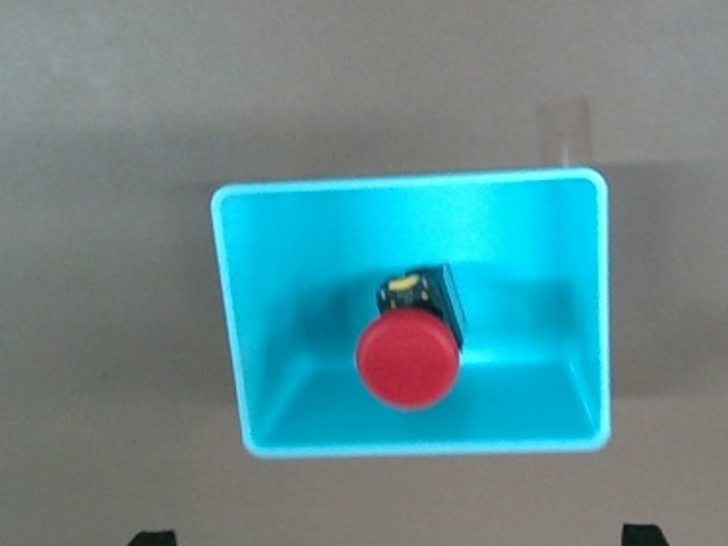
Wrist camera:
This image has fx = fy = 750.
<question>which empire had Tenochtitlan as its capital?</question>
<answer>the Aztec Empire</answer>
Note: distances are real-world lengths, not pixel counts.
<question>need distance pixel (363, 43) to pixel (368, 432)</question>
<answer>roughly 16.6 cm</answer>
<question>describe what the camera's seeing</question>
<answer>A light blue bin on a plain brownish-grey surface holds a red push button with a dark body, and two dark tips show at the bottom edge.</answer>
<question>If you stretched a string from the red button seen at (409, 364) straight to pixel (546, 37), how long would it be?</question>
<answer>~15.2 cm</answer>
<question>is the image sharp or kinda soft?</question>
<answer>It's a bit soft and grainy, though the main shapes are still clear.</answer>
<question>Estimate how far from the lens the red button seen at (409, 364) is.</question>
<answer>The depth is 27.6 cm.</answer>
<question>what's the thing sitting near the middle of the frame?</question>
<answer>a red mushroom-style push button</answer>
